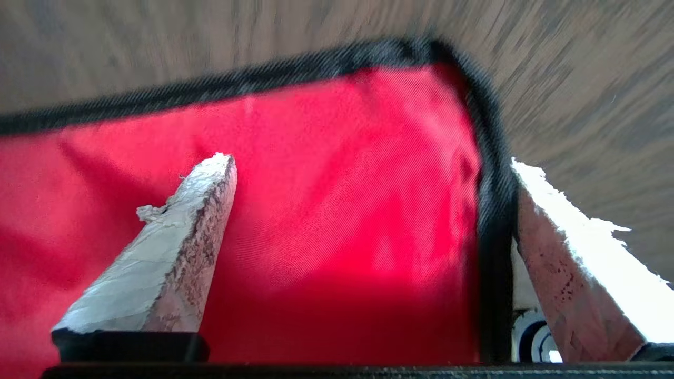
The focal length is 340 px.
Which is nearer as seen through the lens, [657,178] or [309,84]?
[309,84]

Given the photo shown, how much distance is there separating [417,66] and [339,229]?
7.5 cm

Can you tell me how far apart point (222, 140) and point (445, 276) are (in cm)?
11.6

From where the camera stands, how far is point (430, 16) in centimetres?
11.8

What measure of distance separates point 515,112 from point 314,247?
4.28 inches

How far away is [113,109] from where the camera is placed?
0.163m

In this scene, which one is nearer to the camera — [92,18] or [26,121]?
[92,18]

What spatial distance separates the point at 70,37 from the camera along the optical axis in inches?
5.40

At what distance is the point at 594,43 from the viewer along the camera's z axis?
122mm

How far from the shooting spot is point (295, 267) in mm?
158

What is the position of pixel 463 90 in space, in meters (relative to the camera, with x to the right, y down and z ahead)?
(0.050, -0.040, 0.135)

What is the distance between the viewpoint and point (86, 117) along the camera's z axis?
0.167 meters

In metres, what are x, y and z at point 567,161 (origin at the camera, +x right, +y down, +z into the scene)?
(0.120, -0.015, 0.177)

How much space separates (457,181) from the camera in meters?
0.137

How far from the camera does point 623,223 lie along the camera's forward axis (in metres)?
0.230

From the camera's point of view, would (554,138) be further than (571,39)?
Yes

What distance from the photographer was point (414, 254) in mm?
145

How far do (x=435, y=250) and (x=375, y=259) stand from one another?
2.6 centimetres

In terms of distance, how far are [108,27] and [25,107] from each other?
84mm

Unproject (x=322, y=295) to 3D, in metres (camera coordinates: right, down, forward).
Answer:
(-0.007, 0.048, 0.157)

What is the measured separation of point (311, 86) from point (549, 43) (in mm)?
92
